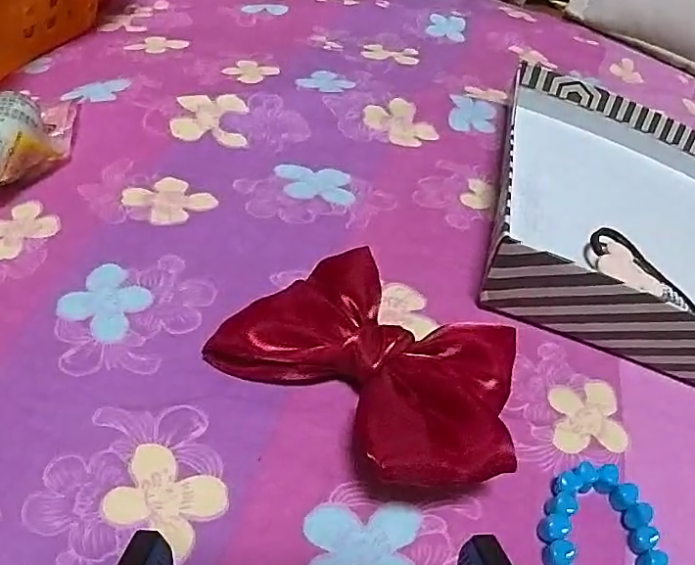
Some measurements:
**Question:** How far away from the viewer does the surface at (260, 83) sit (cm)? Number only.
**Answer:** 38

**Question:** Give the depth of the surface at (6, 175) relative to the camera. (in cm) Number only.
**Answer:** 26

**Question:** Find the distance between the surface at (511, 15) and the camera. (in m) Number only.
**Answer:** 0.63

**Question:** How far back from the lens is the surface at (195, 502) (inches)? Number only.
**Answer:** 7

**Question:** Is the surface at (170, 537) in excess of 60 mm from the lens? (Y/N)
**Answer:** Y

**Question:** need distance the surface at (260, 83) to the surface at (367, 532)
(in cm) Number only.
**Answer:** 30

